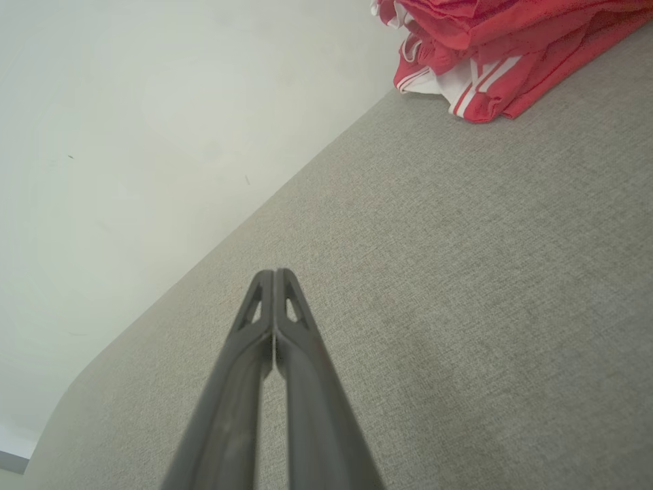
Q: Please report the distance between the lens and the surface at (86, 296). I need it in millimeters. Roughly is fine.
A: 684 millimeters.
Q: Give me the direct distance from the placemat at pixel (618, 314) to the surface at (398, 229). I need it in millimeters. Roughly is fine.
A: I can't spot any placemat.
Q: Give a pixel on the garment, and its distance along the optical axis in millimeters.
A: (496, 47), 230 millimeters
